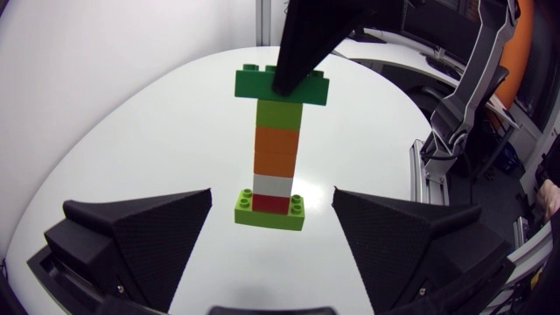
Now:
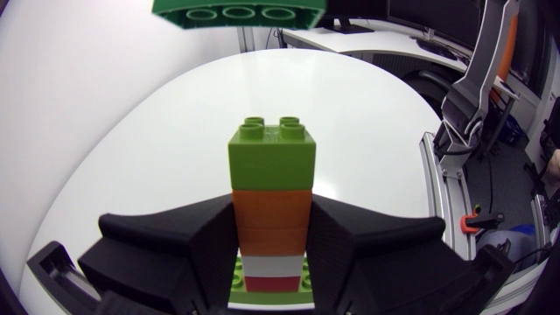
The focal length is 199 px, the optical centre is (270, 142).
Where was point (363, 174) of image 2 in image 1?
[355, 167]
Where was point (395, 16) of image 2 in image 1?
[408, 31]
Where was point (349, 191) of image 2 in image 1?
[341, 178]
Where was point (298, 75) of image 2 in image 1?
hidden
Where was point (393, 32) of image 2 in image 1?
[404, 46]
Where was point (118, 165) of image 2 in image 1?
[131, 133]
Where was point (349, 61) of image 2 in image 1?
[357, 68]
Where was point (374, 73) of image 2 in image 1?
[379, 82]
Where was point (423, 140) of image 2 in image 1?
[413, 146]
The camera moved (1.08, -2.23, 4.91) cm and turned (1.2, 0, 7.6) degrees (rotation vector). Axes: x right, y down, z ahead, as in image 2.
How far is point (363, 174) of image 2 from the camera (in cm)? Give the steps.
In image 1: (355, 167)
Lens distortion: too large to triangulate
Estimated depth ≈ 31.8 cm
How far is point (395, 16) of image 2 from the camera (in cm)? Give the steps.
In image 1: (408, 31)
Lens distortion: too large to triangulate
Estimated depth ≈ 108.8 cm
